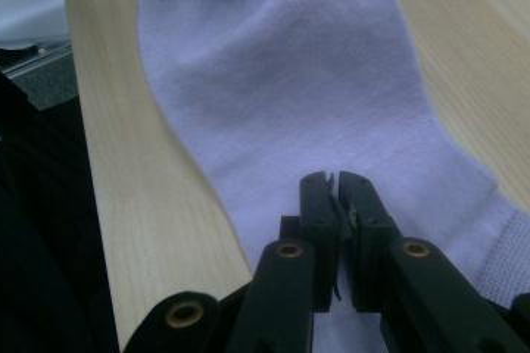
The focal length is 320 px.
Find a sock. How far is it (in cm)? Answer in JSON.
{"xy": [284, 77], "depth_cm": 12.2}
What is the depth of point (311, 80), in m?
0.116
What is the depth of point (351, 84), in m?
0.116
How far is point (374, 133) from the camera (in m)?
0.114
